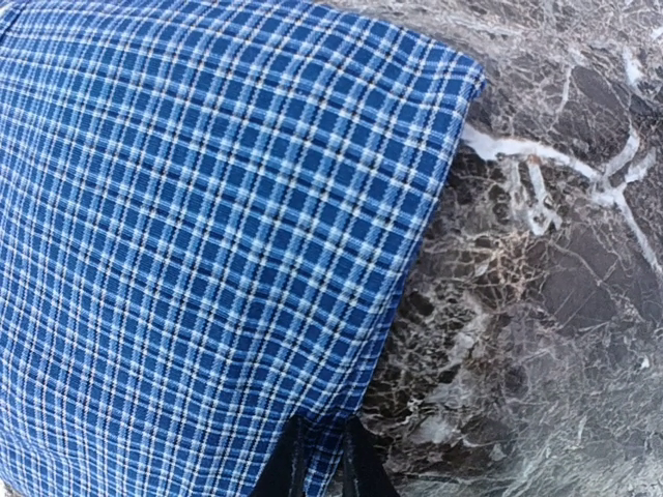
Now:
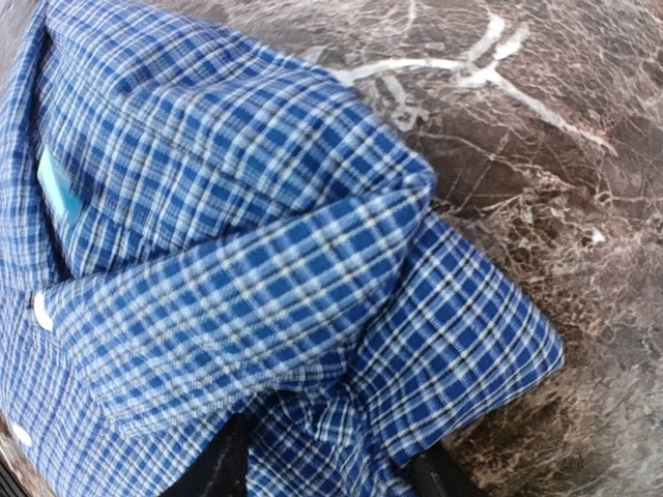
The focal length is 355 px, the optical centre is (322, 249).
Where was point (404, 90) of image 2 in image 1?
[545, 187]
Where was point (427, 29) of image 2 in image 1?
[577, 121]
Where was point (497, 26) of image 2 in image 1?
[634, 144]
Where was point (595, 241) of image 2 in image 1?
[642, 367]
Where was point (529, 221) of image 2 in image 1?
[607, 345]
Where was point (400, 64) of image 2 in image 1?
[546, 154]
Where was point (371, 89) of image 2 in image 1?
[513, 172]
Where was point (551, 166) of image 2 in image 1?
[636, 299]
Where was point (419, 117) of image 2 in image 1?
[552, 223]
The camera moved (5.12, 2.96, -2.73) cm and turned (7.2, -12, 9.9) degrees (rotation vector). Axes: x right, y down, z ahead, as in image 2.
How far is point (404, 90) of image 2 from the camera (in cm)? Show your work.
Match in image 1: (545, 187)
Lens distortion: too large to triangulate
Depth ≈ 10.1 cm
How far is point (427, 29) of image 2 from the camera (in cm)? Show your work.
Match in image 1: (577, 121)
Lens distortion: too large to triangulate
Depth ≈ 9.8 cm
